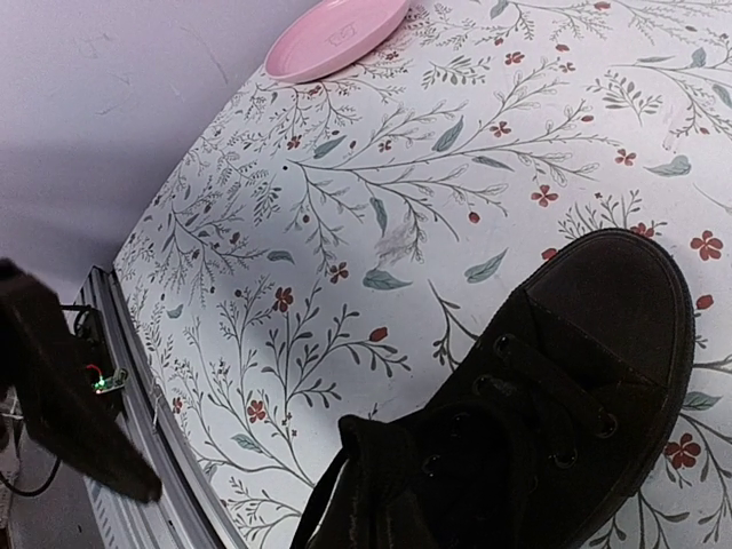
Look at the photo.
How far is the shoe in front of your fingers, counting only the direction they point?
0.6 inches

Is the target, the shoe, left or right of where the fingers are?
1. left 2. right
2

